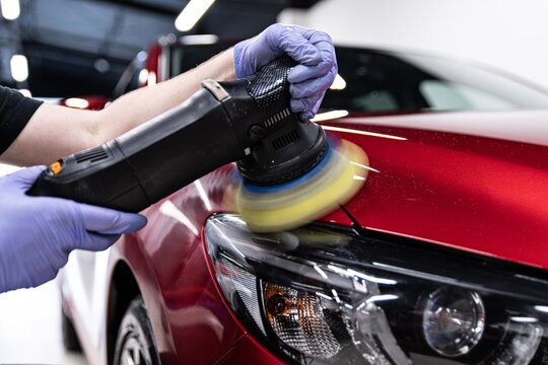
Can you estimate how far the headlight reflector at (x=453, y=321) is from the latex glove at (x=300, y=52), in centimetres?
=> around 35.8 cm
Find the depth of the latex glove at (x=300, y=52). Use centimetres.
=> around 113.1 cm
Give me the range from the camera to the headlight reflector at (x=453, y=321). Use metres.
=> around 0.991 m
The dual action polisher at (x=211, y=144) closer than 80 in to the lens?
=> yes
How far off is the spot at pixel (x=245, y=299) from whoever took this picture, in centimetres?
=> around 108.0 cm
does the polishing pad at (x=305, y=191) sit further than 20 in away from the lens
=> yes
